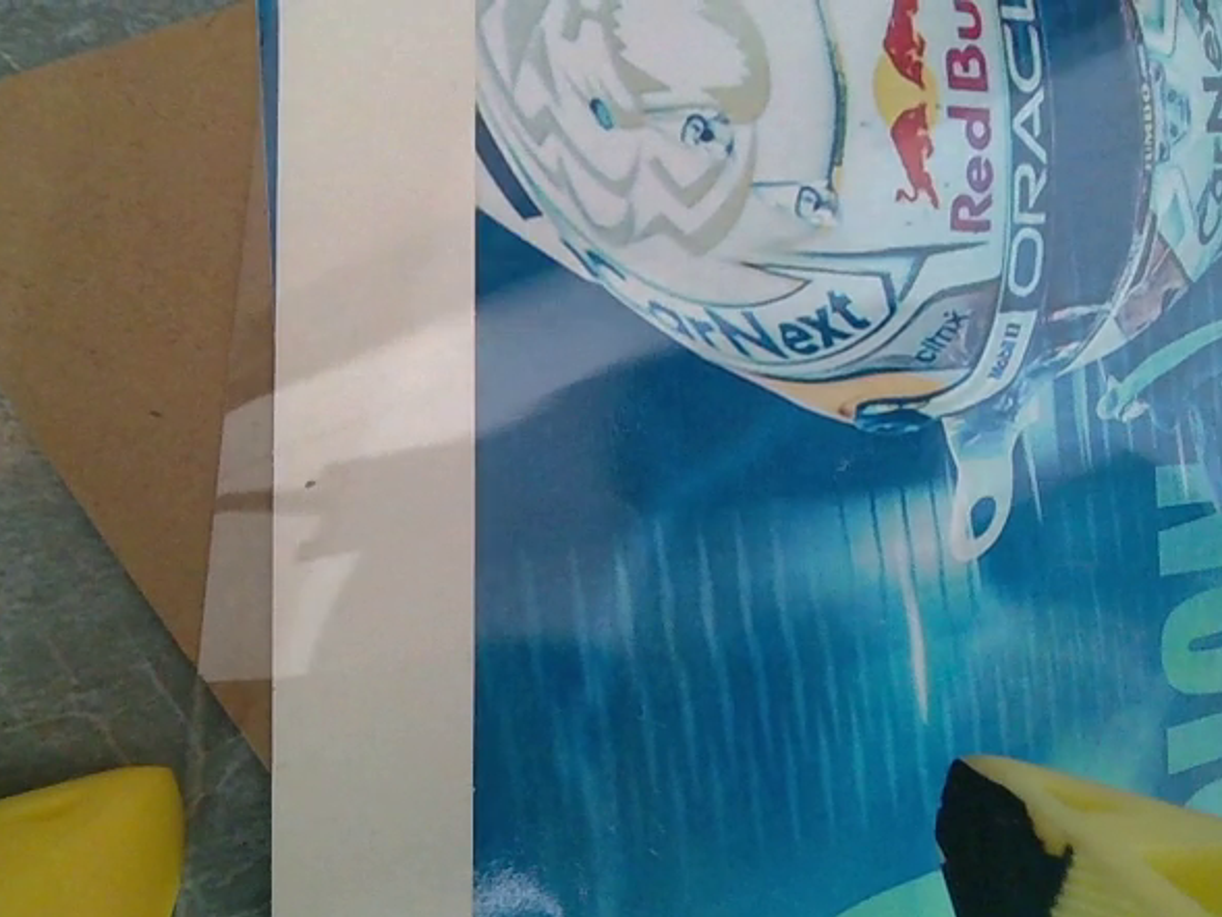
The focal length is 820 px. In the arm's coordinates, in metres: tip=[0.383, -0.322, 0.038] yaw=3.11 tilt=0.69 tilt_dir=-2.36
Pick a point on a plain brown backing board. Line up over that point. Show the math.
Plain brown backing board: at (84, 191)
Going straight down, the gripper lands at: (502, 761)
Gap right in the image ~ -0.049 m
Gap up in the image ~ 0.069 m
Image right, in the arm's axes = (cos(yaw), sin(yaw)) = (cos(3.11), sin(3.11)) = (-1.000, 0.032)
Image up, in the arm's axes = (-sin(yaw), cos(yaw)) = (-0.032, -1.000)
Move = gap right * image right + gap up * image up = -0.049 * (-1.000, 0.032) + 0.069 * (-0.032, -1.000) = (0.047, -0.071) m
New position = tip + move = (0.383, -0.322) + (0.047, -0.071) = (0.430, -0.393) m
Distance to move = sqrt(0.047**2 + (-0.071)**2) = 0.085 m
Lined up before moving (within 0.02 m)? 0.085 >= 0.02, so no
